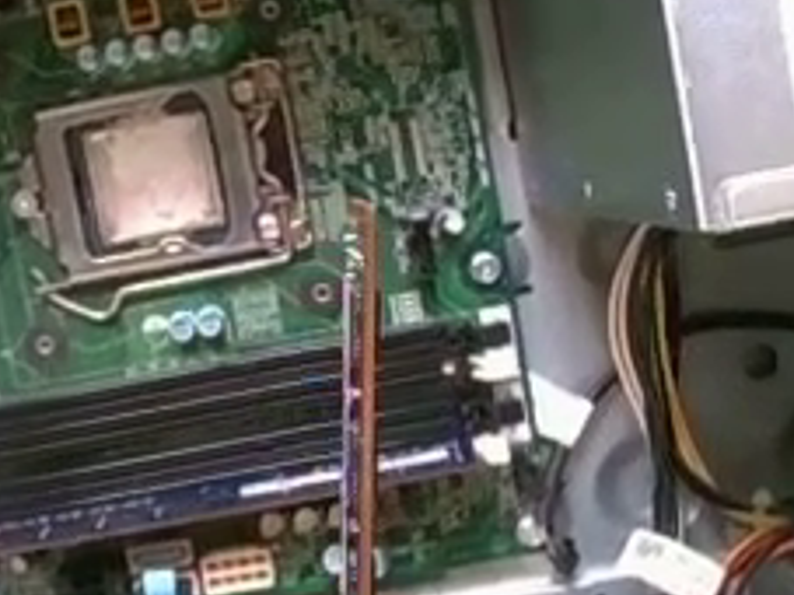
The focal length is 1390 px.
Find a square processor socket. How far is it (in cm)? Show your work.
Pixel: (169, 173)
Edges: (42, 200), (297, 154)
Apparent span = sqrt((297 - 42)^2 + (200 - 154)^2) = 259 px
Real span: about 6.7 cm
Depth = focal length * real span / apparent span = 1390 * 6.7 / 259 = 36.0 cm
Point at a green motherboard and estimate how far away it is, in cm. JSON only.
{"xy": [92, 29], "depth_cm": 36.0}
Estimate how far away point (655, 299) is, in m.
0.361
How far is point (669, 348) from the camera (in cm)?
36.8
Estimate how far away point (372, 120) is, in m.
0.362
